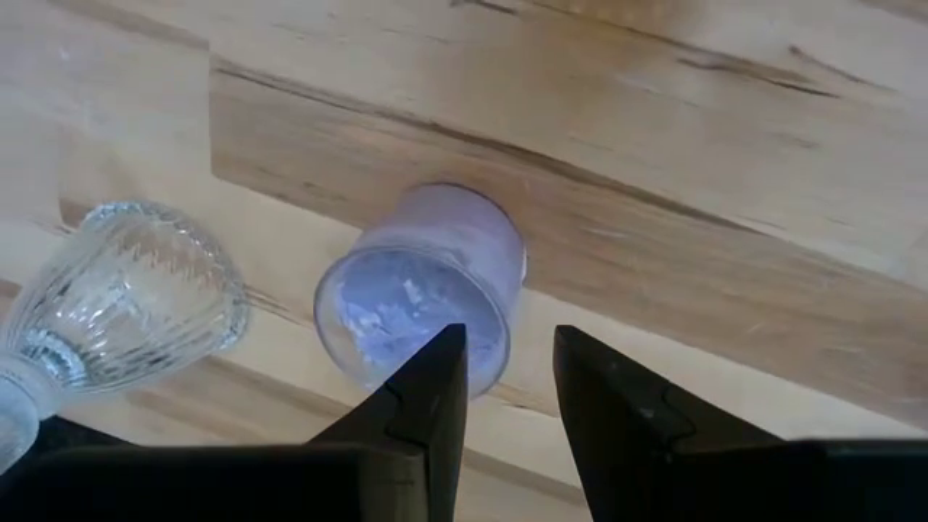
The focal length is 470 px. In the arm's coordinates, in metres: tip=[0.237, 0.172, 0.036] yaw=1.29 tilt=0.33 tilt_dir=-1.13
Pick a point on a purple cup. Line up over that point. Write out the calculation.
Purple cup: pixel (421, 287)
Spot straight below the gripper: (543, 241)
Offset right in the image ≈ -0.029 m
Offset up in the image ≈ 0.000 m
Image right, in the arm's axes = (cos(yaw), sin(yaw)) = (cos(1.29), sin(1.29)) = (0.277, 0.961)
Image up, in the arm's axes = (-sin(yaw), cos(yaw)) = (-0.961, 0.277)
Move = offset right × image right + offset up × image up = -0.029 × (0.277, 0.961) + 0.000 × (-0.961, 0.277) = (-0.008, -0.028) m
New position = tip + move = (0.237, 0.172) + (-0.008, -0.028) = (0.229, 0.144) m
Length of the move = √((-0.008)² + (-0.028)²) = 0.029 m
Already lined up (within 0.02 m)? 0.029 ≥ 0.02, so no
